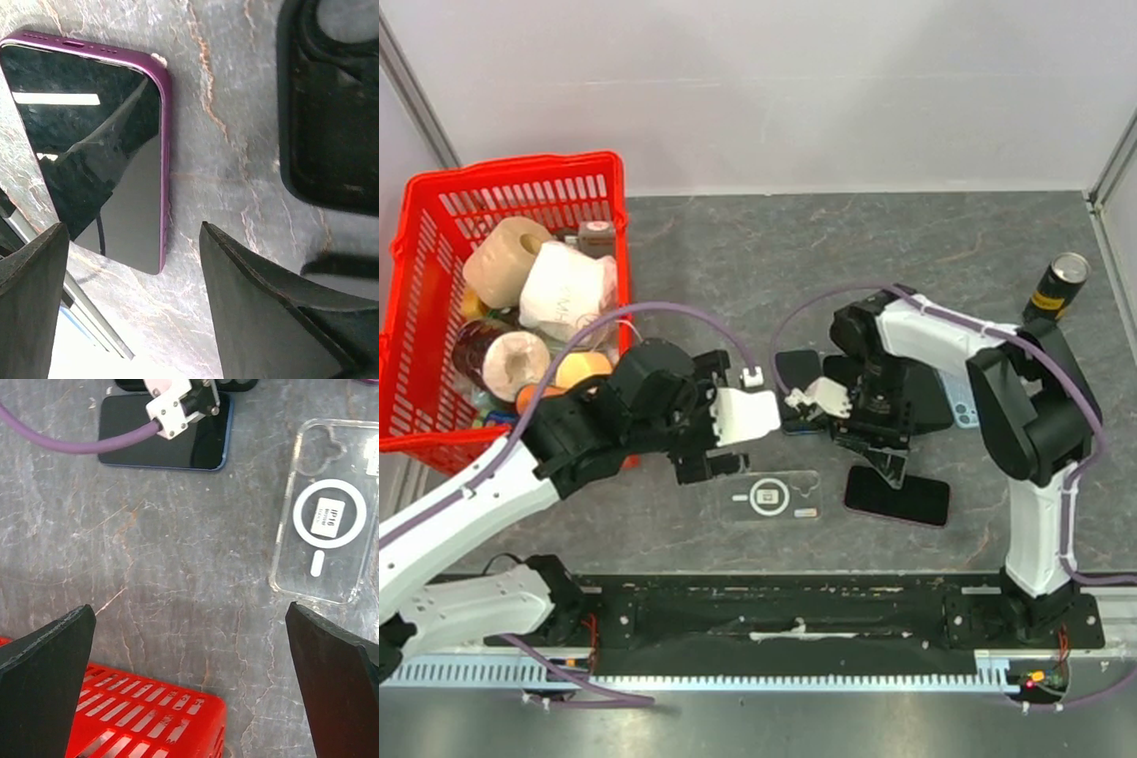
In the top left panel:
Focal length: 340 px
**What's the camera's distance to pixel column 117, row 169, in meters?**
0.152 m

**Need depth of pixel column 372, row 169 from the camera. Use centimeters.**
11.2 cm

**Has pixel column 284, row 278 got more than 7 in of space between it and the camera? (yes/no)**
No

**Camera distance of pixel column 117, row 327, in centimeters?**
41.0 cm

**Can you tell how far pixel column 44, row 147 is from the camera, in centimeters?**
16.0 cm

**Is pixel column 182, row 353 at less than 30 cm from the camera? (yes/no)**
No

